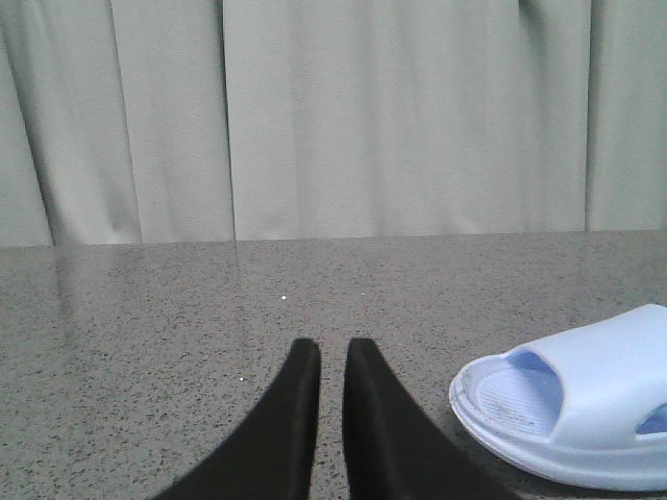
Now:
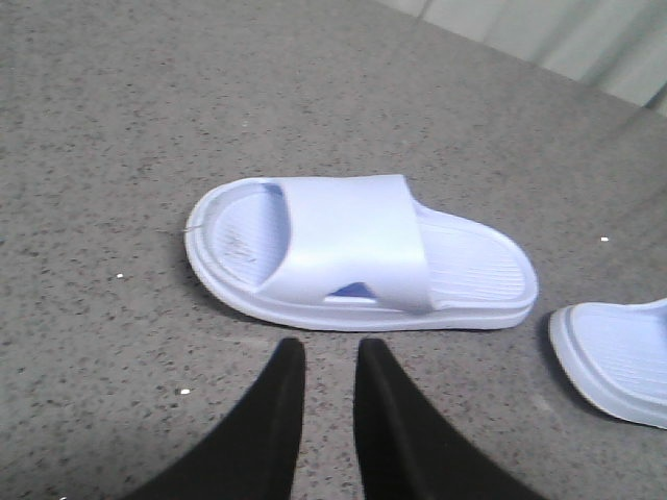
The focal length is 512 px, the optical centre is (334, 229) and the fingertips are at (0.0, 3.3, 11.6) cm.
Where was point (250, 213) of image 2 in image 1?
[505, 387]
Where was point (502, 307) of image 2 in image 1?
out of view
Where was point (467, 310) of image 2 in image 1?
out of view
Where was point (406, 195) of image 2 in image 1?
out of view
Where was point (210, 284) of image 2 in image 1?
[493, 444]
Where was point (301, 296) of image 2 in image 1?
[606, 436]
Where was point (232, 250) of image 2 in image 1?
[504, 415]
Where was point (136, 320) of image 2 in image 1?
out of view
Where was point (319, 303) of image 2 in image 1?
[632, 444]
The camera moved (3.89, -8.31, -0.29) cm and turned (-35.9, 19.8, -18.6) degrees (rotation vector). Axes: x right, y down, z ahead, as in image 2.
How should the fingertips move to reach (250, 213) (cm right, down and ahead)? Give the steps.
Same point in image 1: (505, 387)
Lens distortion: small
Without the rotation = (505, 387) rotated by (35.9, -19.8, 18.6) degrees = (315, 74)
Disparity in y = 74 - 213 = -139 px
Pixels from centre = 74 - 229 = -155 px
Depth = (focal length · move down - pixels from centre · move ahead) / disparity = (512 · (-8.31) - (-155) · (-0.29)) / (-139) = (-4254.72 - 44.95) / (-139) = -4299.67 / (-139) = 30.9 cm
Right of the camera = (x - centre x) · depth / focal length = (250 - 334) · 30.9 / 512 = -5.1 cm
Down from the camera = (y - centre y) · depth / focal length = (213 - 229) · 30.9 / 512 = -1.0 cm
From the fingertips = (right, down, depth) - fingertips = (-5.1, -1.0, 30.9) - (0.0, 3.3, 11.6) = (-5.1, -4.3, 19.3) cm
Between the fingers? no
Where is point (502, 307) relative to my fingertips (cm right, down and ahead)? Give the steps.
Same point in image 1: out of view, so can't triangulate
Depth ≈ 31.6 cm
Right of the camera = (x - centre x) · depth / focal length = (502 - 334) · 31.6 / 512 = 10.4 cm
Down from the camera = (y - centre y) · depth / focal length = (307 - 229) · 31.6 / 512 = 4.8 cm
From the fingertips = (right, down, depth) - fingertips = (10.4, 4.8, 31.6) - (0.0, 3.3, 11.6) = (10.4, 1.5, 20.0) cm
Between the fingers? no
